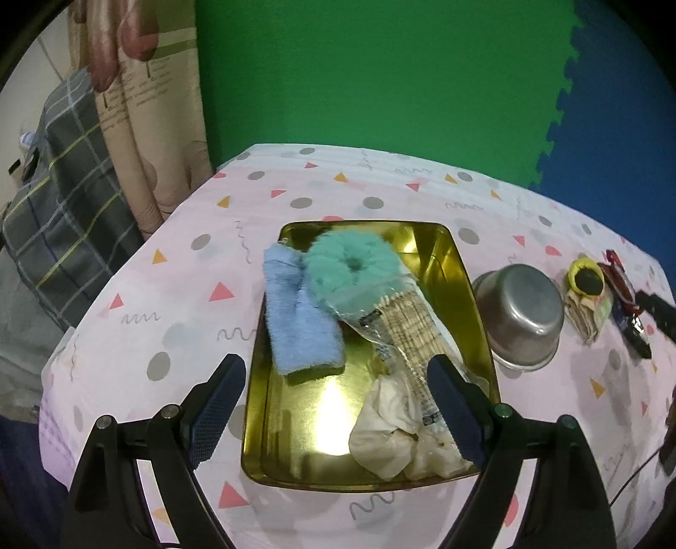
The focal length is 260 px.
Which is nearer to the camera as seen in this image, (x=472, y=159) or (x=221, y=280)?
(x=221, y=280)

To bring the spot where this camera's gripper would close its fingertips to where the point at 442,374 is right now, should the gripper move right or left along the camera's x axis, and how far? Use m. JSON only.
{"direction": "right", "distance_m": 0.043}

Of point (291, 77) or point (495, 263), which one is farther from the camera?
point (291, 77)

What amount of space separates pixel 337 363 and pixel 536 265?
30.2 centimetres

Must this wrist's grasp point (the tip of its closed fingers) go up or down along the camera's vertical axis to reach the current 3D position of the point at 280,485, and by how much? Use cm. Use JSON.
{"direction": "down", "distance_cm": 8.9}

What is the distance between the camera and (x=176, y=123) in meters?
0.370

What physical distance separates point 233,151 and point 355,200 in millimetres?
431

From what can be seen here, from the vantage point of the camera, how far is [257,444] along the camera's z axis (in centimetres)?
15.5

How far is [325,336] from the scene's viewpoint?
202 mm

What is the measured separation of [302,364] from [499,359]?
18.6 cm

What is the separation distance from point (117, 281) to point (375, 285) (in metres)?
0.358

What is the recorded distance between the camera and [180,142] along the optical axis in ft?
1.331

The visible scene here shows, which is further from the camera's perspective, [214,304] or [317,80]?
[317,80]

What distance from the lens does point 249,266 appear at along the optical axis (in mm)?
287

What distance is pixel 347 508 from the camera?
0.470ft

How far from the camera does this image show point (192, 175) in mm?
511

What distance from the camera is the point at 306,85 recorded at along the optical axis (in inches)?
16.07

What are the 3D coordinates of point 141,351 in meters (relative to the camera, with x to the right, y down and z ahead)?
(-0.213, 0.070, 0.219)

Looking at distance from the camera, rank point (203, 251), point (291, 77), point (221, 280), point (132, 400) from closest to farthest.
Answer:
point (132, 400)
point (221, 280)
point (203, 251)
point (291, 77)

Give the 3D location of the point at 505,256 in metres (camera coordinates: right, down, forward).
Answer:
(0.223, -0.041, 0.291)

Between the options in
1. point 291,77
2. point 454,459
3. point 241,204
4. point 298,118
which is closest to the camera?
point 454,459

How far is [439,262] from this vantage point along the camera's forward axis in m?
0.266

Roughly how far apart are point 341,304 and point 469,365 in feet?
0.394

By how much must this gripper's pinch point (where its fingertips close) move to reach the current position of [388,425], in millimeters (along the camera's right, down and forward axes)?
(35, 59, 25)

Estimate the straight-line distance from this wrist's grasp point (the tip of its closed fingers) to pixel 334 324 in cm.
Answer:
7.9

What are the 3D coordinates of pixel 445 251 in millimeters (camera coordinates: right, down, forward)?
(112, -37, 251)

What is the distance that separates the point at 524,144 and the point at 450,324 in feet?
1.363
